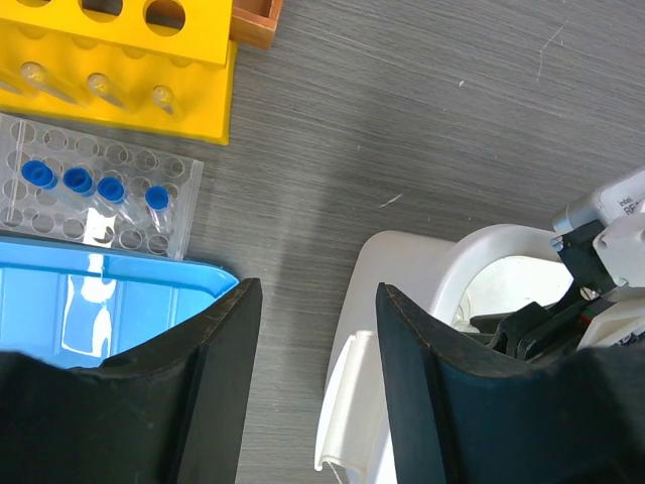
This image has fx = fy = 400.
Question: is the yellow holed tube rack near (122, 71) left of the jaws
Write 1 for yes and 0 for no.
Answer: 1

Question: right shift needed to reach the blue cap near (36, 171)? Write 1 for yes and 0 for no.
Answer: 0

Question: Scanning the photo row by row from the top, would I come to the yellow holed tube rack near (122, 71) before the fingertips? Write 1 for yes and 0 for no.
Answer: 1.

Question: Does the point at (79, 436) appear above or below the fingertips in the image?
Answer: Below.

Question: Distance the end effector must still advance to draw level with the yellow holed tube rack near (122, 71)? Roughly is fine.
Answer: Approx. 19 cm.

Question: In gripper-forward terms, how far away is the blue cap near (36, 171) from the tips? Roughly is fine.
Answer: Approx. 9 cm.

